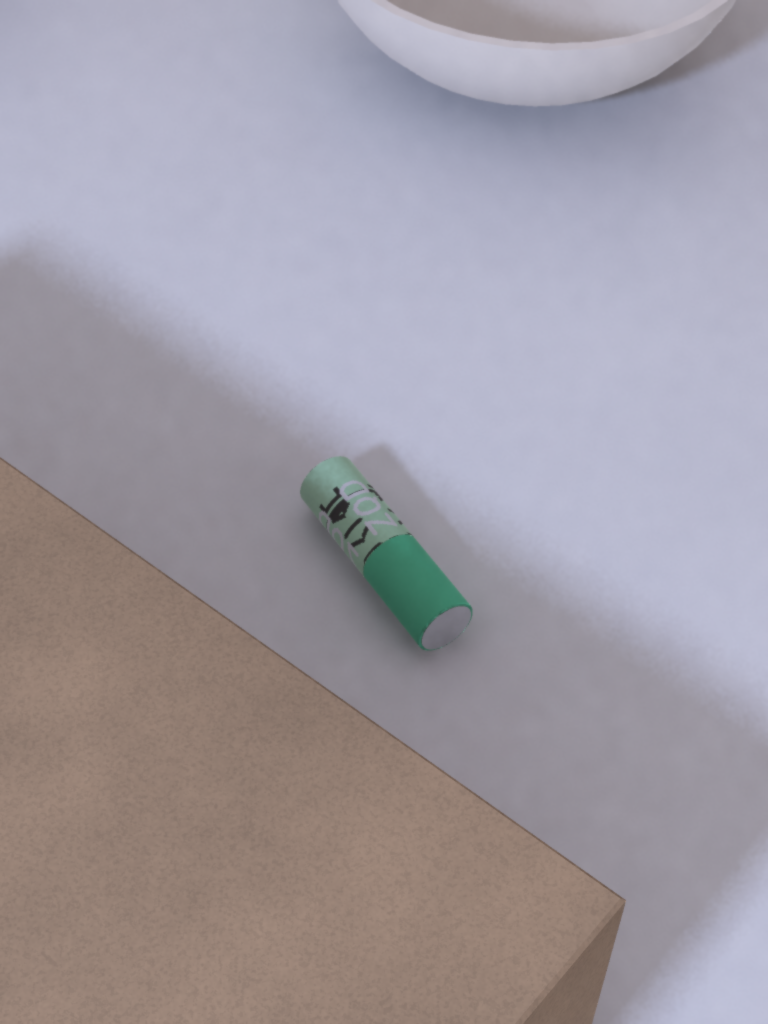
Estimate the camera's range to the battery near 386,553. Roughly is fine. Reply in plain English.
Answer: Its depth is about 17 in.
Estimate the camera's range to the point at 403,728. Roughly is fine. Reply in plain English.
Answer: Its depth is about 16 in.
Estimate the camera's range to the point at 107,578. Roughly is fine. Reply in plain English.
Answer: Its depth is about 14 in.
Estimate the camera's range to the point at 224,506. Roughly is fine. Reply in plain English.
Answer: Its depth is about 18 in.
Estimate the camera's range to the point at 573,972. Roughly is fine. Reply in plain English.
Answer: Its depth is about 12 in.
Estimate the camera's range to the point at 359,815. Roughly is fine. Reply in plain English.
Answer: Its depth is about 13 in.
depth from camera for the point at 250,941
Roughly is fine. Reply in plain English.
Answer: 12 in, roughly.
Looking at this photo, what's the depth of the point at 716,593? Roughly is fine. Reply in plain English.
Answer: It's 17 in away.
